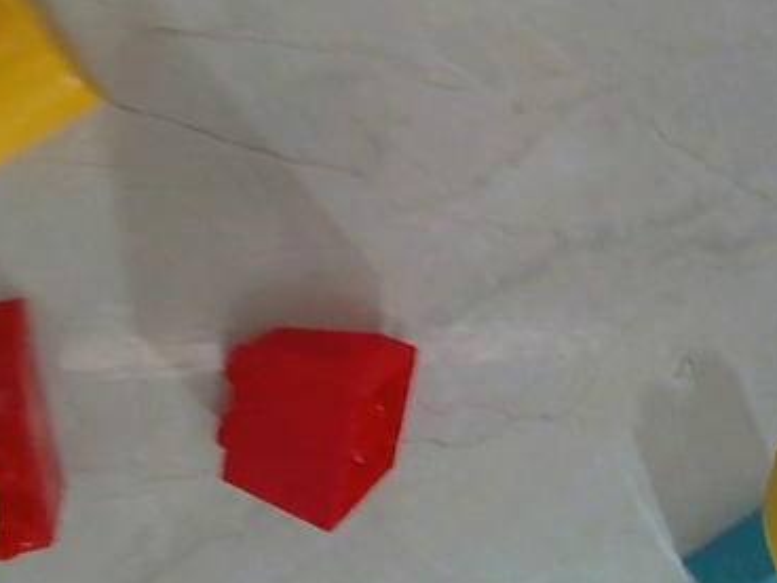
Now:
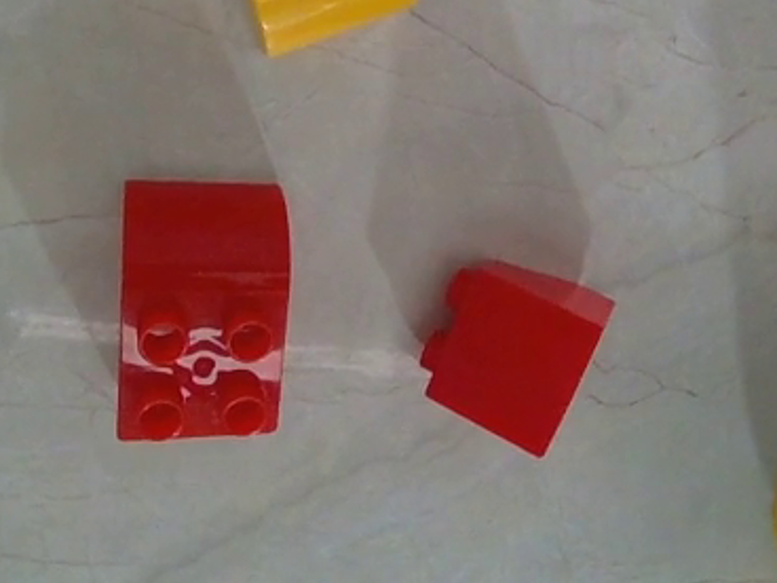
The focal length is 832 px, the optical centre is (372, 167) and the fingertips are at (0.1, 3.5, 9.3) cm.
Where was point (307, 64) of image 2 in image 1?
[12, 178]
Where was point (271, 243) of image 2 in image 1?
out of view
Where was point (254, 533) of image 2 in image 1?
out of view
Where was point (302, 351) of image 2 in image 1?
[101, 450]
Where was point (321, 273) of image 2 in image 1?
[94, 374]
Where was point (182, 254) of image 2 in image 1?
out of view
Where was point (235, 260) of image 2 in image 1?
out of view
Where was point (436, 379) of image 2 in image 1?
[229, 462]
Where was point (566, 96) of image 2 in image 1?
[311, 151]
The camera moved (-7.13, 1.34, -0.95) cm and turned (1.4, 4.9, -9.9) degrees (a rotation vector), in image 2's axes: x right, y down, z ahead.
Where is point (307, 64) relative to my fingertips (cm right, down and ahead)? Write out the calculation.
Match in image 1: (12, 178)
Lens distortion: small
Corrected for the turn = (12, 178) rotated by (-1.4, -4.9, 9.9) degrees = (-74, 128)
Disparity in x = -74 - 307 = -381 px
Pixels from centre = -74 - 372 = -446 px
Depth = (focal length · move right - pixels from centre · move ahead) / disparity = (832 · (-7.13) - (-446) · (-0.95)) / (-381) = (-5932.16 - 423.7) / (-381) = -6355.86 / (-381) = 16.7 cm
Right of the camera = (x - centre x) · depth / focal length = (307 - 372) · 16.7 / 832 = -1.3 cm
Down from the camera = (y - centre y) · depth / focal length = (64 - 167) · 16.7 / 832 = -2.1 cm
Offset = (right, down, depth) - fingertips = (-1.3, -2.1, 16.7) - (0.1, 3.5, 9.3) = (-1.4, -5.6, 7.4) cm
If I closed now, would that point be between the fingertips? no
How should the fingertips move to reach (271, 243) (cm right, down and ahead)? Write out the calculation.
Match in image 1: out of view, so can't triangulate
Estimated depth ≈ 16.0 cm
Right of the camera = (x - centre x) · depth / focal length = (271 - 372) · 16.0 / 832 = -1.9 cm
Down from the camera = (y - centre y) · depth / focal length = (243 - 167) · 16.0 / 832 = 1.5 cm
Offset = (right, down, depth) - fingertips = (-1.9, 1.5, 16.0) - (0.1, 3.5, 9.3) = (-2.0, -2.0, 6.7) cm
If I closed now, would that point be between the fingertips? no
